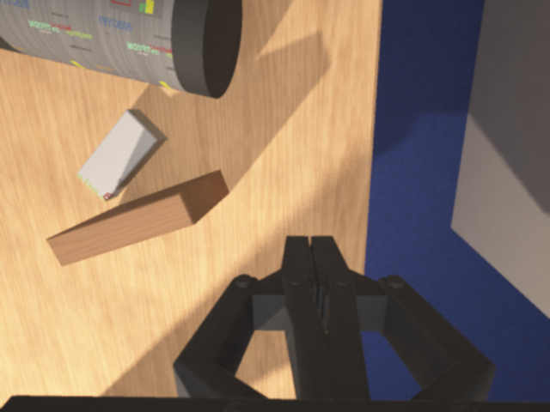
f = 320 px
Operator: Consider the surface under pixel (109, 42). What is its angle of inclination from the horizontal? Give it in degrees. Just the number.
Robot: 30
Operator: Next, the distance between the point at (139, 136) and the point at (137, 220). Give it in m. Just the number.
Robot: 0.068
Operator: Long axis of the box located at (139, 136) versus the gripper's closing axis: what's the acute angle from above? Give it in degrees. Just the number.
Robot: 44
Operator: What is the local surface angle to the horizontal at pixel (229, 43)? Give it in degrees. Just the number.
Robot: 90
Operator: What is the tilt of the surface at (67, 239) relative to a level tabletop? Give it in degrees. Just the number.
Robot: 1
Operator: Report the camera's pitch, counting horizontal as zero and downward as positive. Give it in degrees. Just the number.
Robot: 71
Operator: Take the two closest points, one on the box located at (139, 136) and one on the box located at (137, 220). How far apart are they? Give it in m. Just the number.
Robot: 0.006
